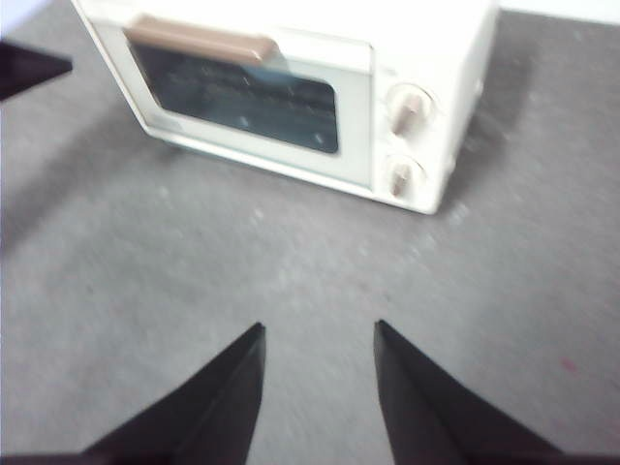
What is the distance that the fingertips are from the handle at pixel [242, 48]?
28.3 centimeters

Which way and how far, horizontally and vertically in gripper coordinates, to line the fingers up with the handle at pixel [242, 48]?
5.9 centimeters to the left and 8.1 centimeters up

